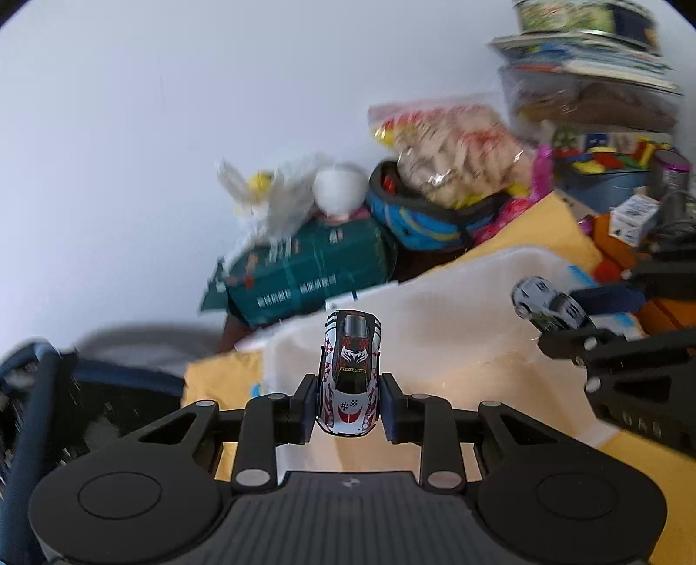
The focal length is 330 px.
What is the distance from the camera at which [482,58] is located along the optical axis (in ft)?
1.441

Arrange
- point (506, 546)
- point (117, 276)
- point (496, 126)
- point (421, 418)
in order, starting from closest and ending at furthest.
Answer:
1. point (506, 546)
2. point (421, 418)
3. point (496, 126)
4. point (117, 276)

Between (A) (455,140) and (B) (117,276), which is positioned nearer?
(A) (455,140)

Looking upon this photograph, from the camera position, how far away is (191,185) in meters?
0.541

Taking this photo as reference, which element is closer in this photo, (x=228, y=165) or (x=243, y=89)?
(x=228, y=165)

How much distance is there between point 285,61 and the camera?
1.390 ft

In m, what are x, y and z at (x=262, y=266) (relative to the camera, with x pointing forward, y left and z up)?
(0.490, 0.132, 0.068)

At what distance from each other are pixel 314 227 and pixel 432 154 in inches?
8.84

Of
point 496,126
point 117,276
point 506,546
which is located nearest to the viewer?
point 506,546

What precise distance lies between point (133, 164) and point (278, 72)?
0.321 meters

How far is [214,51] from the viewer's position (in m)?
0.387

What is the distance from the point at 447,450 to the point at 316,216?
0.518 m

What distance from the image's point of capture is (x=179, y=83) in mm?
410

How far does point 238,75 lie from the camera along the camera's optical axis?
1.400 ft

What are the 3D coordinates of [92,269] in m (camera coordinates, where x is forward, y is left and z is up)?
(0.594, 0.609, 0.097)

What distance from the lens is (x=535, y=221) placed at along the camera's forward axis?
1.209 ft

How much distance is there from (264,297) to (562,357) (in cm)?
43.0

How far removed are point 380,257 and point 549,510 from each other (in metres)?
0.449

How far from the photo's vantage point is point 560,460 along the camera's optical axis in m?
0.057

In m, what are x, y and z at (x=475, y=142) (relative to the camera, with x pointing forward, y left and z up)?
(0.412, -0.189, 0.248)

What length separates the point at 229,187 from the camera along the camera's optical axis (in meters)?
0.355

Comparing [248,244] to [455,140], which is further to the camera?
[248,244]

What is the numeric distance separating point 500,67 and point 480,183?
29.4 cm
